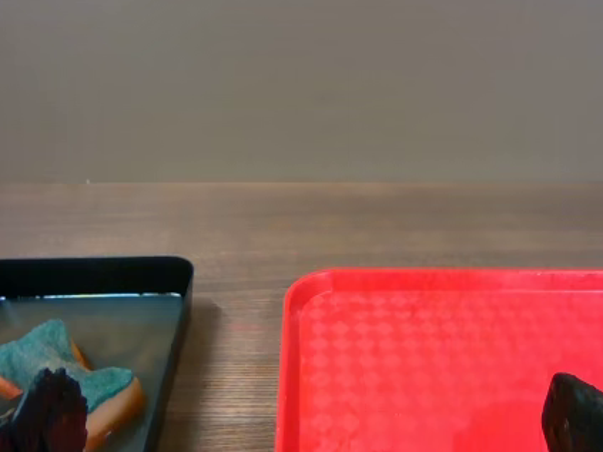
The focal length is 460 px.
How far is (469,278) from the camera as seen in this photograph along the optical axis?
0.403 m

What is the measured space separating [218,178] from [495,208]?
1.162ft

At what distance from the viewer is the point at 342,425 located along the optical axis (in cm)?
28.2

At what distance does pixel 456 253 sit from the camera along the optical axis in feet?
1.531

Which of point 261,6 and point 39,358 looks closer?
point 39,358

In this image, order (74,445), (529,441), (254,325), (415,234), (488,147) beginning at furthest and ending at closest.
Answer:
(488,147) > (415,234) > (254,325) > (529,441) > (74,445)

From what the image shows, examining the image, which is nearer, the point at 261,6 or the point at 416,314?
the point at 416,314

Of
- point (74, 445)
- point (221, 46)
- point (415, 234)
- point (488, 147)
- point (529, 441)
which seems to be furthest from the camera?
point (488, 147)

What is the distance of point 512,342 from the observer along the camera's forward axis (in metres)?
0.346

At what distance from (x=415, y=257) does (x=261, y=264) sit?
152 millimetres

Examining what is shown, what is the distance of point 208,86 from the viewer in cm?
56.5

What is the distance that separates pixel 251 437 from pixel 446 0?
0.491m

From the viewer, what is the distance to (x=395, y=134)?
0.595 metres

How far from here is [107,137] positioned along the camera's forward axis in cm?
59.6

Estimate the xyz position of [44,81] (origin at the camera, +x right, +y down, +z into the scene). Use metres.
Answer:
(-0.307, -0.172, 0.563)

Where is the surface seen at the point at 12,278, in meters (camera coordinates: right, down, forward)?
(-0.235, 0.043, 0.380)

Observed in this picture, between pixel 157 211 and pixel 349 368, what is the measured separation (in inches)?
12.74

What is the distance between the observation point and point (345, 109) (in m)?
0.578

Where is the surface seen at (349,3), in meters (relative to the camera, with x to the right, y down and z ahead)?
(0.055, -0.249, 0.520)

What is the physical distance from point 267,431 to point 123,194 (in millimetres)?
405

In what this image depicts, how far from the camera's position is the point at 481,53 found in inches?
21.50

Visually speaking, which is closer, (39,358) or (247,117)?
(39,358)

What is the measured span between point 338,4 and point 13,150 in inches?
17.59
